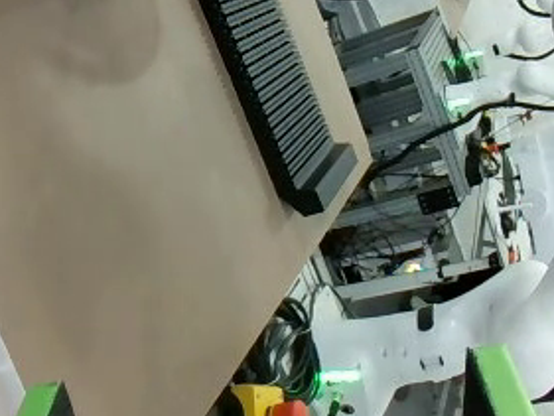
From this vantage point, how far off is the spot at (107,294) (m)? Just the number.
0.54
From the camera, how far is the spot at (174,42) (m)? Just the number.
0.72
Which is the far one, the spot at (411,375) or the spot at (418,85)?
spot at (418,85)
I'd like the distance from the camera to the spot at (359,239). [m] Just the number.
3.17
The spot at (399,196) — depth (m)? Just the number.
2.80
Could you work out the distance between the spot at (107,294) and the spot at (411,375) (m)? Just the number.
0.63
